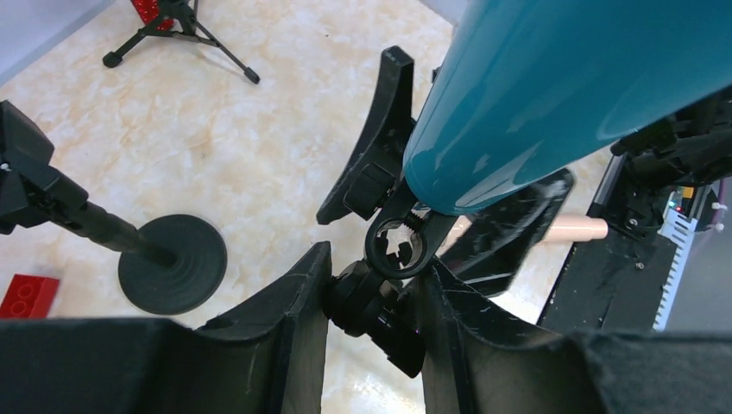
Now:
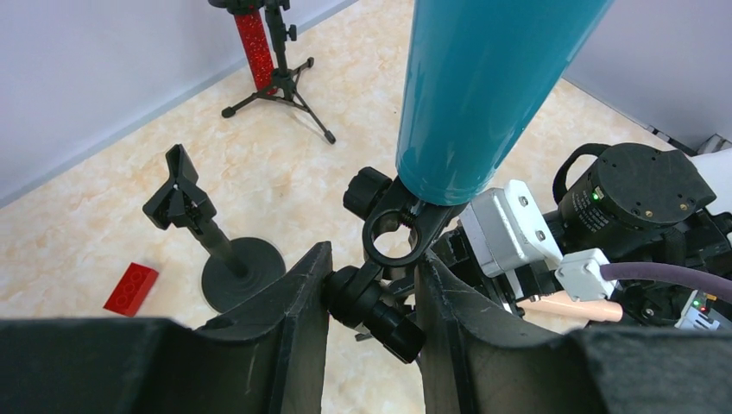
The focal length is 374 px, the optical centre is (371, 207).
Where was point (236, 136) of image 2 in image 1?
[129, 90]
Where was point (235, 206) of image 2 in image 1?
[145, 179]
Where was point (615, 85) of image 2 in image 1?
out of view
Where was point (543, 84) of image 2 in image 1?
moved
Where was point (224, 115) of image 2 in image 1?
[108, 64]
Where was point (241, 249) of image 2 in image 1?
[163, 232]
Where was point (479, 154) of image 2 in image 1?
moved
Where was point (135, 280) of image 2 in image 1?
[26, 296]
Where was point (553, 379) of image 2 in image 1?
on the gripper
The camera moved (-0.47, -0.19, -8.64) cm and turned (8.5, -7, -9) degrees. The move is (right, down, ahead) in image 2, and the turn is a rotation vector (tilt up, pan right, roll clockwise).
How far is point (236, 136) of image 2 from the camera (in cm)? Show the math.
In image 1: (129, 90)
Lens distortion: small
With the camera's turn undone = (129, 90) rotated by (-8.5, 7, 9) degrees = (211, 125)
Shift in x = 211 - 236 = -25 px
Pixels from centre = 211 - 371 = -160 px
Depth = (focal length × move right - pixels from centre × move ahead) / shift = (374 × (-0.47) - (-160) × (-8.64)) / (-25) = (-175.78 - 1382.4) / (-25) = -1558.18 / (-25) = 62.3 cm
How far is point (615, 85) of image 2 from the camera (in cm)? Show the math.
In image 1: out of view, so can't triangulate
Depth ≈ 72.9 cm
